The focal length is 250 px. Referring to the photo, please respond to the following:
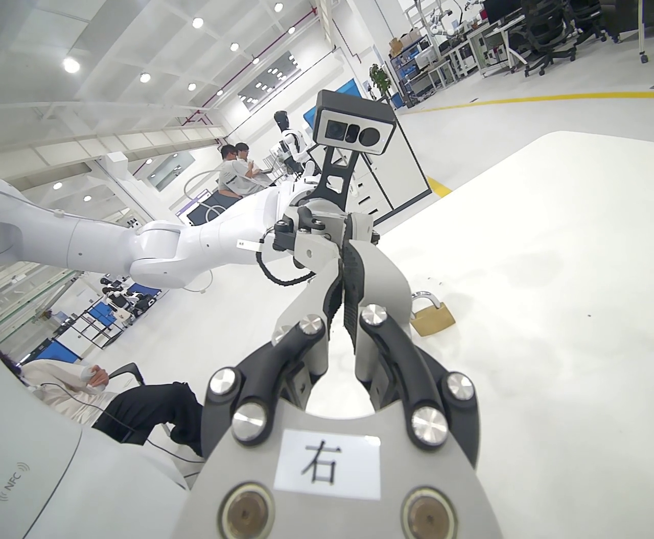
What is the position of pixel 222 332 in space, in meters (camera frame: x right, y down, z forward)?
(-1.124, 0.836, 2.571)

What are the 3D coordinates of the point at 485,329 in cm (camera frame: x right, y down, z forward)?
(16.5, 7.8, 24.7)

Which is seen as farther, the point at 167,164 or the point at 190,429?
the point at 167,164

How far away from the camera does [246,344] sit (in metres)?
2.121

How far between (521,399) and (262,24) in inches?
266.93

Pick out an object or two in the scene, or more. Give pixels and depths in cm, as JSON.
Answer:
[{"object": "brass padlock", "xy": [430, 316], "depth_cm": 27.6}]

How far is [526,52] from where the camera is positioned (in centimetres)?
325.2

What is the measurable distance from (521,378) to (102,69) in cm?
567.5

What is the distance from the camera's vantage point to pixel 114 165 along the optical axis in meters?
3.975

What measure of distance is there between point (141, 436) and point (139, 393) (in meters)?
0.199

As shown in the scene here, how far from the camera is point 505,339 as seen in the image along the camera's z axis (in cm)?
22.7

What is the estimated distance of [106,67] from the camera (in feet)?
11.173

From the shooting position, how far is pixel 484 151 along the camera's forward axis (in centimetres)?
224.5

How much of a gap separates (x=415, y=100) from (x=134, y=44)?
5.290m

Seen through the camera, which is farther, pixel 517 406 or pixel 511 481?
pixel 517 406

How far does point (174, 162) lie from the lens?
5.750 m

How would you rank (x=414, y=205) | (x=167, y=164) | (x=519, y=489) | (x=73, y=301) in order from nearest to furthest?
(x=519, y=489) < (x=414, y=205) < (x=73, y=301) < (x=167, y=164)

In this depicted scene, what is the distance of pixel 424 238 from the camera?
439 mm
